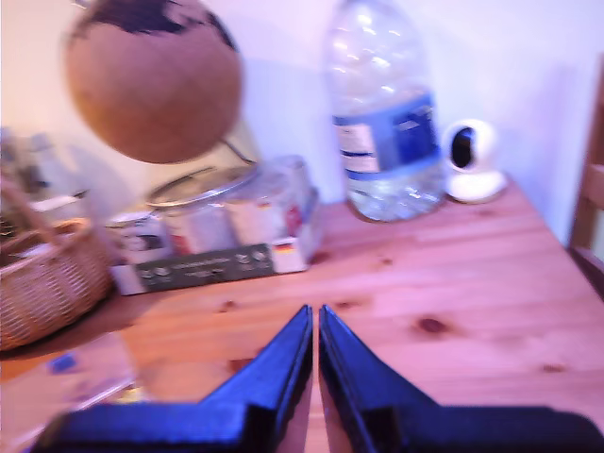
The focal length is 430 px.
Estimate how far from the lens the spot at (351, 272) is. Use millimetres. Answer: 556 mm
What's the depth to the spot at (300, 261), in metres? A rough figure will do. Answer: 0.59 m
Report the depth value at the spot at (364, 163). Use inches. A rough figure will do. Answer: 25 in
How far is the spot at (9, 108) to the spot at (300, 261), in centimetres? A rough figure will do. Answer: 67 cm
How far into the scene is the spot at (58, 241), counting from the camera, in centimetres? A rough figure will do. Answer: 61 cm
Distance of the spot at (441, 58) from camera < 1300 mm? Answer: yes
